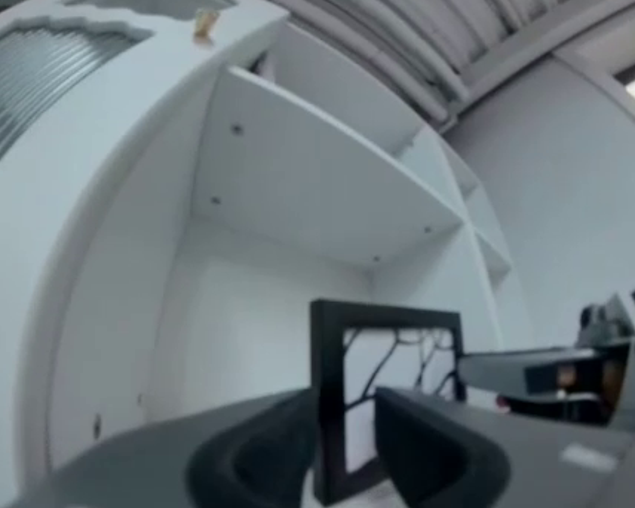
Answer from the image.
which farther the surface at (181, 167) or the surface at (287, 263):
surface at (287, 263)
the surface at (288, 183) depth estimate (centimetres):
28.5
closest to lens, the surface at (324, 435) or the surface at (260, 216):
surface at (324, 435)
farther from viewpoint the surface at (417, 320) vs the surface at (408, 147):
surface at (408, 147)
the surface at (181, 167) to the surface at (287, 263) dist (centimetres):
24.0
